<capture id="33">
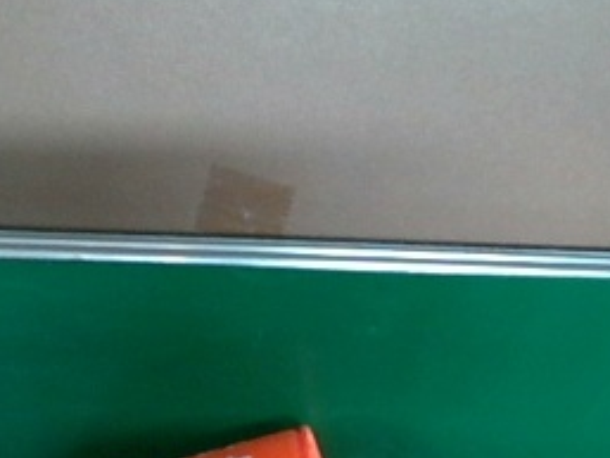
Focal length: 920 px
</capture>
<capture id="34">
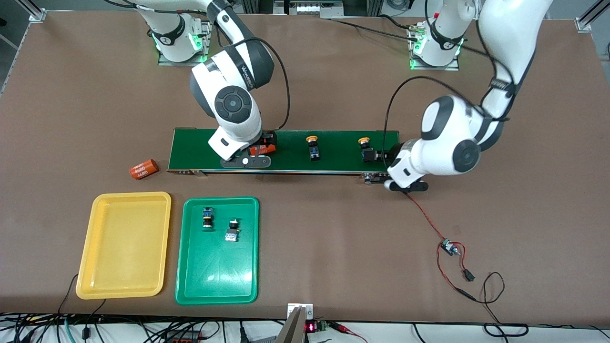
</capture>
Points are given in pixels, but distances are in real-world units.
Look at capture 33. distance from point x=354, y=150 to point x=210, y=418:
107 mm
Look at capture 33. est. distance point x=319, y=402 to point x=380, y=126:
101 mm
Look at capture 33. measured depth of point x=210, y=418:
256 mm
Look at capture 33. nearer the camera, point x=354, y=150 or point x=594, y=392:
point x=594, y=392
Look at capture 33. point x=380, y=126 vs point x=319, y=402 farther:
point x=380, y=126
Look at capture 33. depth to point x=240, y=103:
307 mm
